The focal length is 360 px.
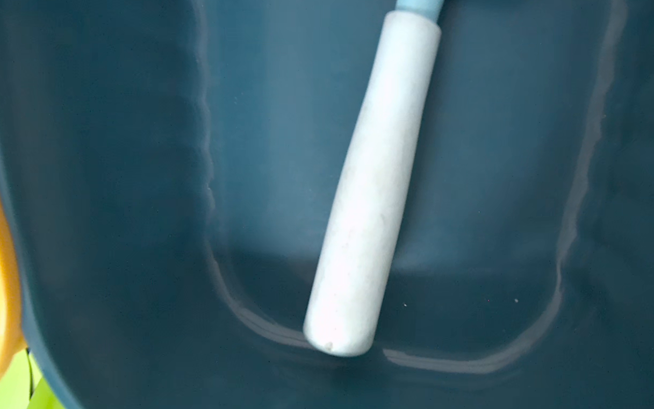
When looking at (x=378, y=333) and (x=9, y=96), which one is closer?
(x=9, y=96)

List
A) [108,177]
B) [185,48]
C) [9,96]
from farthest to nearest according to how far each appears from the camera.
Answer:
[185,48], [108,177], [9,96]

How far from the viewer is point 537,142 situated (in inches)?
4.54

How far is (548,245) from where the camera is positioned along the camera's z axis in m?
0.12

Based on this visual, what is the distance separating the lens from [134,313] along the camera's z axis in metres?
0.13

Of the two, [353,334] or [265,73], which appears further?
[265,73]

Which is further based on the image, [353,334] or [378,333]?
[378,333]

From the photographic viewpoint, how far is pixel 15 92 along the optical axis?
10.2 cm

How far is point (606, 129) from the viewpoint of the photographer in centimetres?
10.5

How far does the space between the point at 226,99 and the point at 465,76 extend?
0.09 metres

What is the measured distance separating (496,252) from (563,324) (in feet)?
0.11

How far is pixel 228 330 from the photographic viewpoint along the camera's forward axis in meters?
0.15

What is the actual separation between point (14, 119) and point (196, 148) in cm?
5.3

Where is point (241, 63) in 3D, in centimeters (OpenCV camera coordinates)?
(-2.9, -4.7, 14.6)

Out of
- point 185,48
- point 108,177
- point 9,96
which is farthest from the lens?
point 185,48

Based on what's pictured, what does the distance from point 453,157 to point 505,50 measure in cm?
3.6

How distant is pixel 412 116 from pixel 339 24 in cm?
4.4

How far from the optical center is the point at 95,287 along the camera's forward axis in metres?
0.12

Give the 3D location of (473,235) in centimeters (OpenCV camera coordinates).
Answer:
(5.4, 1.1, 12.6)

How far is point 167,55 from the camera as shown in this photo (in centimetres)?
13.9

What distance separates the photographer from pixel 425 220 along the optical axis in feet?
0.43

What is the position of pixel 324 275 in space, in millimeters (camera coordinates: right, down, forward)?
(0, 22, 117)

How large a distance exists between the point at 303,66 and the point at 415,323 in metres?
0.10
